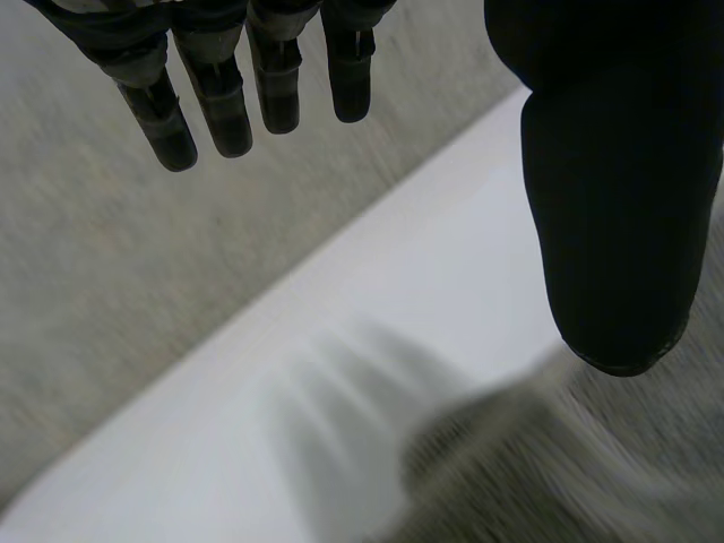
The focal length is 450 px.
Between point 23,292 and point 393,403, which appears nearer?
point 393,403

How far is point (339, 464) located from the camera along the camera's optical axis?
0.227m

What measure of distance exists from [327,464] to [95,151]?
1.275ft

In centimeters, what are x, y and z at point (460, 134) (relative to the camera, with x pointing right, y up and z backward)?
(13.5, 19.5, -61.1)

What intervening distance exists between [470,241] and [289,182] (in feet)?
0.840

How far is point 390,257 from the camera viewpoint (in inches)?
16.08

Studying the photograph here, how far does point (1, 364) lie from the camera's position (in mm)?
429

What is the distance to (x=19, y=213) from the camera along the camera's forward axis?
0.417 metres

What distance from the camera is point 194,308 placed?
19.61 inches

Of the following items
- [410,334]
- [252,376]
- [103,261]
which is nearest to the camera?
[410,334]

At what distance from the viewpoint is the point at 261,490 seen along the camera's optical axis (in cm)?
24.2

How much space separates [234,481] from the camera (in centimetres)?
26.1

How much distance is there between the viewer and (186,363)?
483 mm

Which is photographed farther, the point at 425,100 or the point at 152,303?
the point at 425,100

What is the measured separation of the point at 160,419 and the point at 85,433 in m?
0.137

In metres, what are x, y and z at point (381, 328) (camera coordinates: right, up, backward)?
(0.013, -0.038, -0.316)

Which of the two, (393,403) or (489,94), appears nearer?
(393,403)

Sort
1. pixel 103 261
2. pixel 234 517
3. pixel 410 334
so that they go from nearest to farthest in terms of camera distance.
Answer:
pixel 234 517 < pixel 410 334 < pixel 103 261

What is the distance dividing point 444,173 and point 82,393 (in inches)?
18.18

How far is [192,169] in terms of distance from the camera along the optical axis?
476 millimetres

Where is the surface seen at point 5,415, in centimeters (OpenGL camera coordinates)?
(-35.5, -14.0, -43.7)

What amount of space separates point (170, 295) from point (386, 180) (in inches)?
11.64
